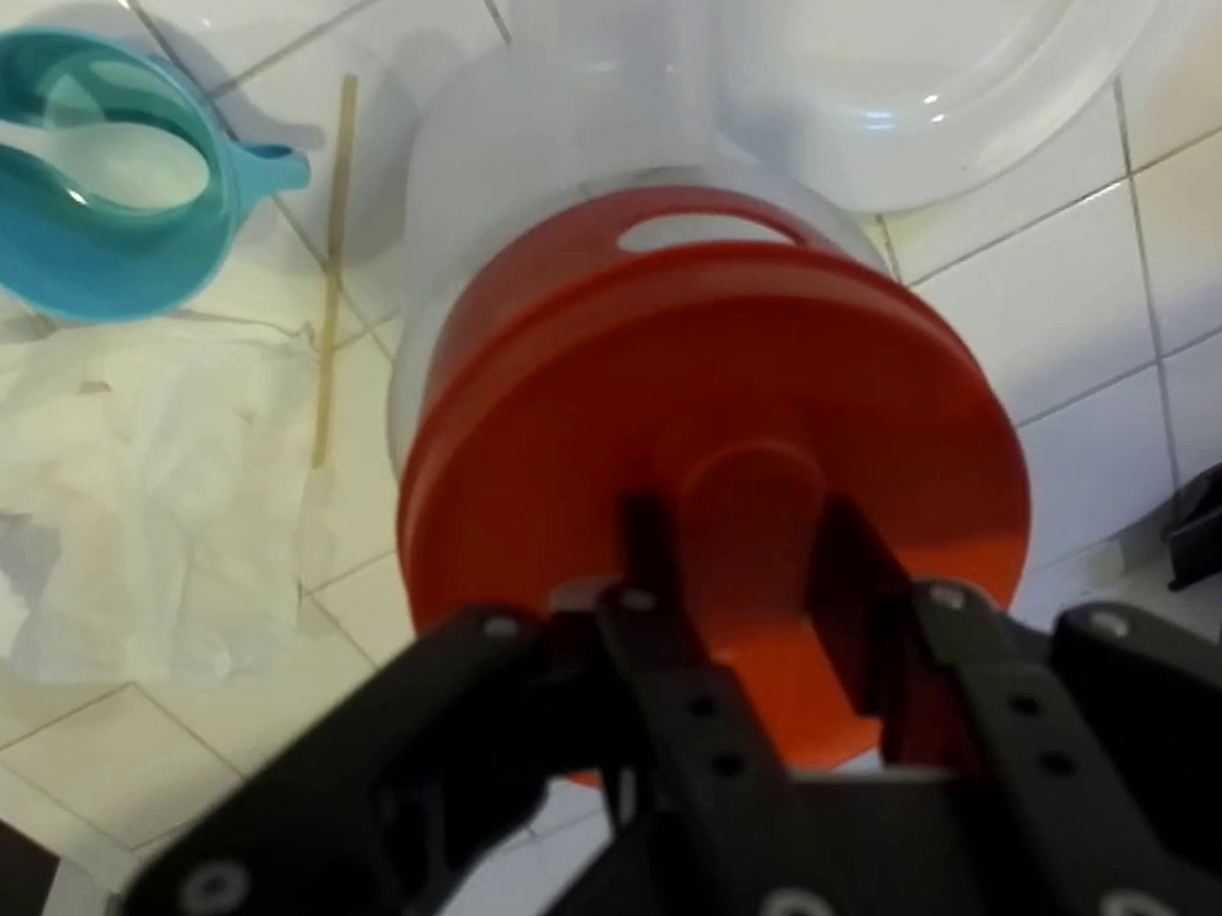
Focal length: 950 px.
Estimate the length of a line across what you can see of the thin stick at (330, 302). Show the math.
Physical size ≈ 18.0 cm
Edges: (317, 467), (349, 74)
Size in pixels = sqrt((349 - 317)^2 + (467 - 74)^2) = 394 px
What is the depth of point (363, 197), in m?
0.39
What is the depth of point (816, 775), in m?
0.10
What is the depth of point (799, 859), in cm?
7.4
